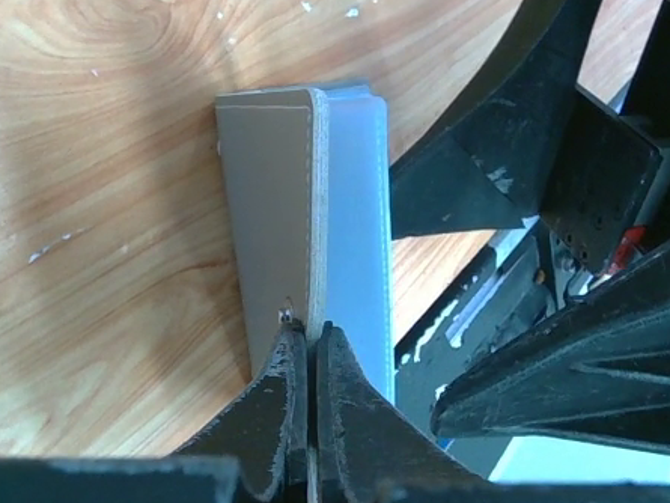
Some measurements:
depth of the grey card holder at (x=270, y=198):
176 millimeters
depth of the point at (x=455, y=420):
157 millimeters
the point at (x=301, y=136) depth from viewpoint:
153 millimeters
camera depth of the point at (x=438, y=73):
297 millimeters
